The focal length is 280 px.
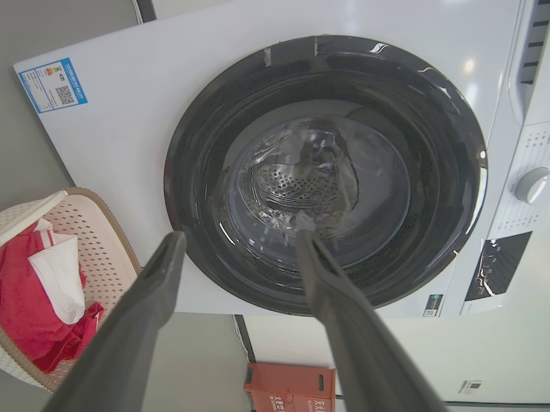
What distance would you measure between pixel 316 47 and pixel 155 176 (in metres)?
0.333

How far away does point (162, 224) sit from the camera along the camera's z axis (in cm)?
54.3

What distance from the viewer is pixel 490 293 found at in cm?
57.6

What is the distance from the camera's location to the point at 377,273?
0.525m

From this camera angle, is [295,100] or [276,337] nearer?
[295,100]

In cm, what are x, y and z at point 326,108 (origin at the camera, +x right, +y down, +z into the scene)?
(7.0, -13.7, 39.9)

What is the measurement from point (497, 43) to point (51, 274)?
659 mm

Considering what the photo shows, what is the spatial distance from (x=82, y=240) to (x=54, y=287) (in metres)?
0.108

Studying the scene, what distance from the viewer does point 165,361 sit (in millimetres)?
843

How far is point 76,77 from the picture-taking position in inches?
15.69

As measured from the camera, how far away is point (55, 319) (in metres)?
0.382

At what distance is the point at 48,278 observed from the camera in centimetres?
37.7

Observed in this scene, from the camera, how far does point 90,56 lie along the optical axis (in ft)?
1.252

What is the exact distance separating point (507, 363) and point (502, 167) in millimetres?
1517

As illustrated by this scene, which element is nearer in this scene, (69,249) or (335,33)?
(335,33)

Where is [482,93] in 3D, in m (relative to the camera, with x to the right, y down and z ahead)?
(0.254, -0.139, 0.362)

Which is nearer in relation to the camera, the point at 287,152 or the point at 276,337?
the point at 287,152

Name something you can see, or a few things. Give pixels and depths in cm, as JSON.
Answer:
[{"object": "orange-red crate", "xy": [290, 389], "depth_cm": 145.3}]
